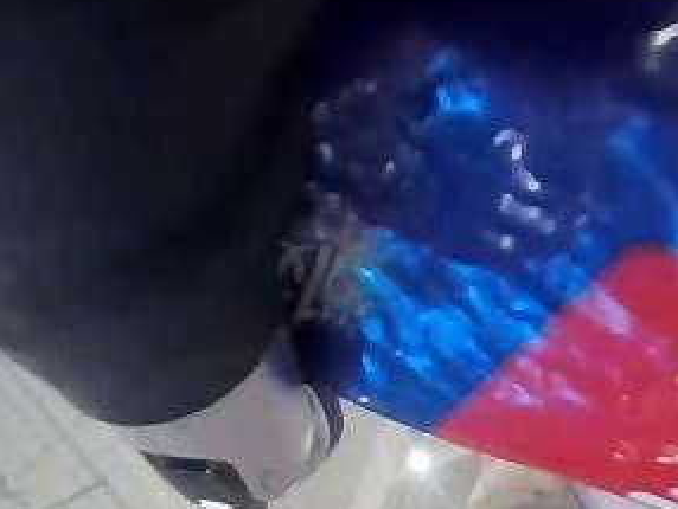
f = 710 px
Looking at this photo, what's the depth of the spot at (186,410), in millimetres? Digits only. 80
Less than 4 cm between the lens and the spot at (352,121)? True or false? false
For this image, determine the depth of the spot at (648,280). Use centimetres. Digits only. 7.4
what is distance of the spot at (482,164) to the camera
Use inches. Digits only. 3.0
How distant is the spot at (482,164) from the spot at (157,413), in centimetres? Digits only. 4.3
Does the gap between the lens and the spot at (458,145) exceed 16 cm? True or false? false
